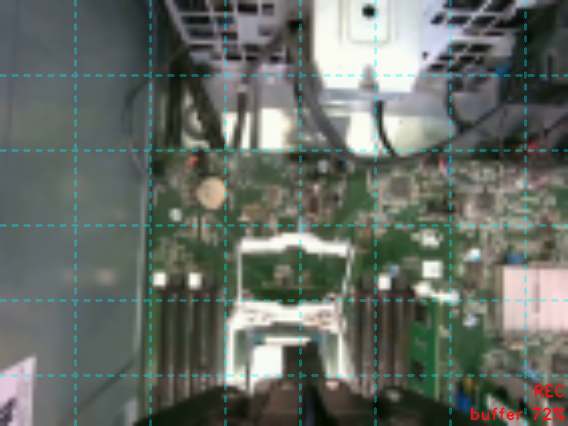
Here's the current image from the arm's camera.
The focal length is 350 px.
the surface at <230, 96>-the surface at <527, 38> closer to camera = the surface at <527, 38>
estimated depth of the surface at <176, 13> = 189 millimeters
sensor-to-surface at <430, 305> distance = 203 millimeters
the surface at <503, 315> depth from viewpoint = 220 millimeters
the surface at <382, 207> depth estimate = 232 millimeters
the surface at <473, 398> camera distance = 213 millimeters
